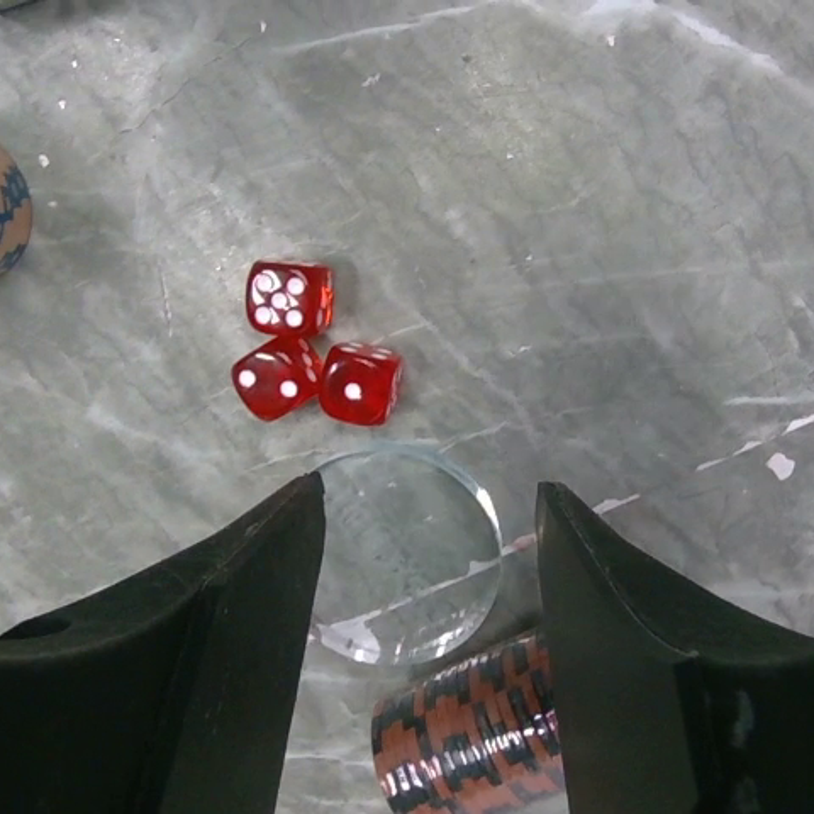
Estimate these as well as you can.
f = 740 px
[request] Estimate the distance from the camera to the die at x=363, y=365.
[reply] The die at x=363, y=365 lies at roughly 18.0 centimetres from the camera.
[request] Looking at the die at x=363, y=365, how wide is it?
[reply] In reality, the die at x=363, y=365 is 1.9 centimetres wide.
